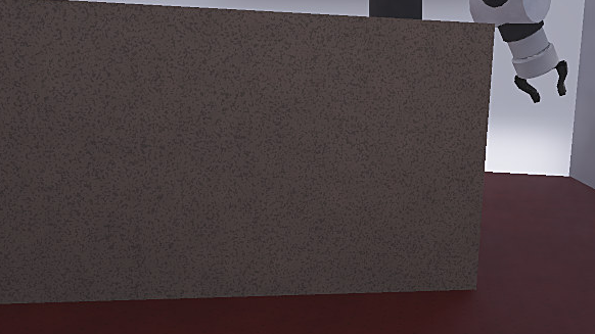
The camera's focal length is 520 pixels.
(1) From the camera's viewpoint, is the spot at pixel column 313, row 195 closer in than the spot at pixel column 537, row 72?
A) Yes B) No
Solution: A
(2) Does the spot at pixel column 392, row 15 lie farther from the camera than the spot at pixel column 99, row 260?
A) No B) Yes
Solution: B
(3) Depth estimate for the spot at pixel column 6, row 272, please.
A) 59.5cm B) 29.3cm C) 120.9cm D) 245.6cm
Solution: B
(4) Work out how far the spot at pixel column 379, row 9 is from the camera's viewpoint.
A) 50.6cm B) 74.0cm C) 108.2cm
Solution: B
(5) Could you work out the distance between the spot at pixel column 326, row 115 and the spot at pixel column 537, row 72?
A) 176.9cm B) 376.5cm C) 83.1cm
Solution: C
